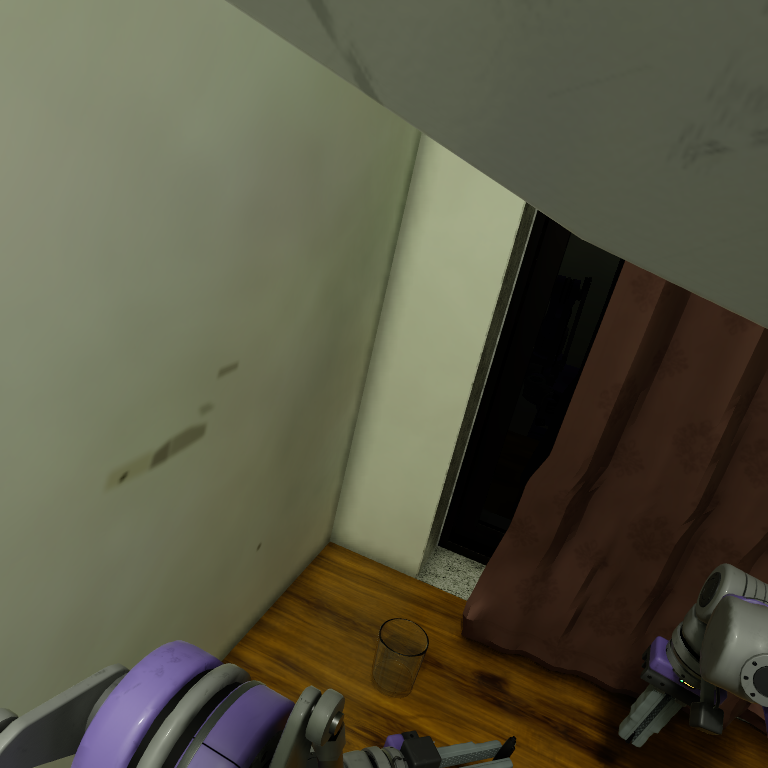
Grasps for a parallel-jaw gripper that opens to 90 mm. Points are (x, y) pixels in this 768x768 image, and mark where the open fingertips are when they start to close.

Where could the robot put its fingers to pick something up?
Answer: [[368, 653], [423, 674]]

